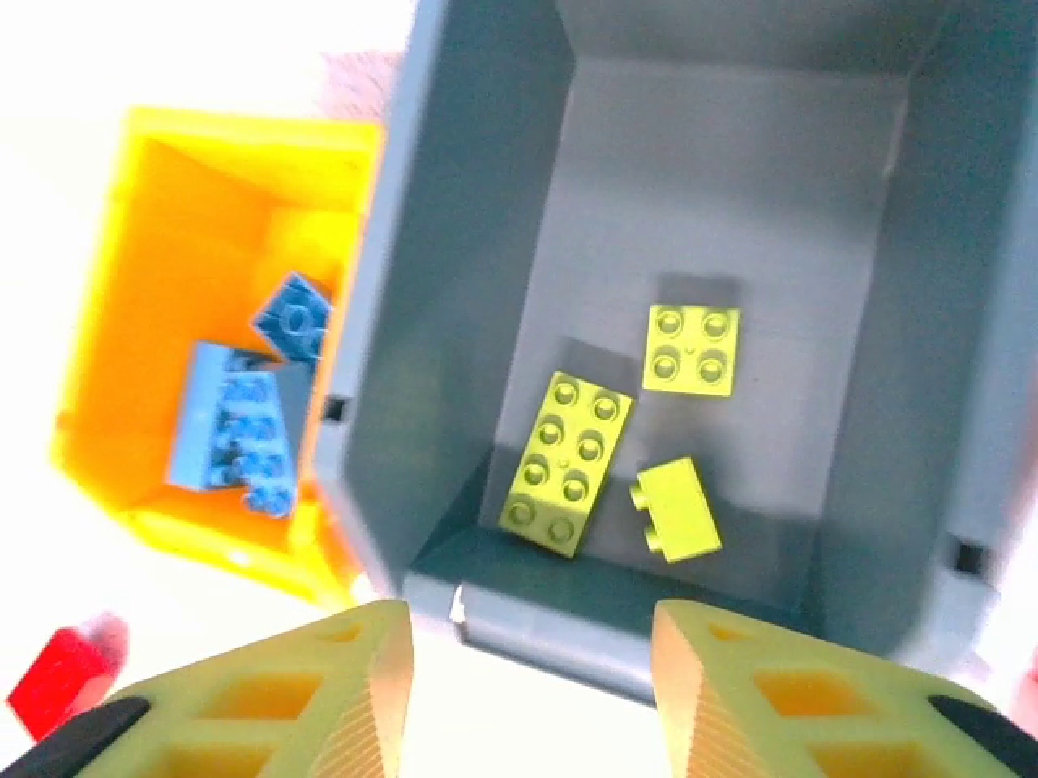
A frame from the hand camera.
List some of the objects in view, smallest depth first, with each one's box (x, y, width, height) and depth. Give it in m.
1. yellow toy brick: [631, 457, 91, 107]; 0.215 m
2. yellow toy brick: [642, 305, 98, 92]; 0.229 m
3. gray plastic bin: [316, 0, 722, 700]; 0.236 m
4. yellow toy brick: [500, 371, 133, 187]; 0.238 m
5. blue toy brick: [217, 363, 94, 154]; 0.257 m
6. orange plastic bin: [52, 109, 329, 499]; 0.269 m
7. blue toy brick: [165, 342, 104, 149]; 0.271 m
8. blue toy brick: [253, 272, 78, 93]; 0.276 m
9. red toy brick: [8, 627, 112, 114]; 0.295 m

